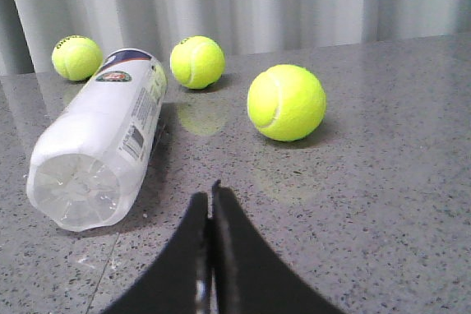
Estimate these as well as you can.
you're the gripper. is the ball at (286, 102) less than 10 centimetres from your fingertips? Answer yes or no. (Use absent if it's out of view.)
No

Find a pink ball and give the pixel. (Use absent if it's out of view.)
absent

